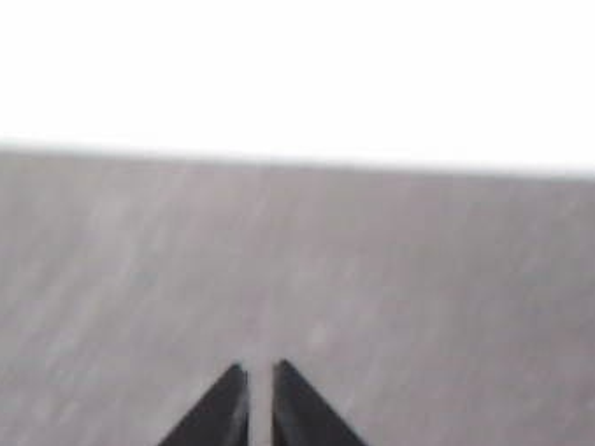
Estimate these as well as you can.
The estimated depth of the surface at column 315, row 120 from the camera is 74.8 cm.
From where the picture was taken, the surface at column 37, row 215 is about 66.6 cm away.
The range from the camera to the desk seen at column 557, row 309 is 55.3 cm.
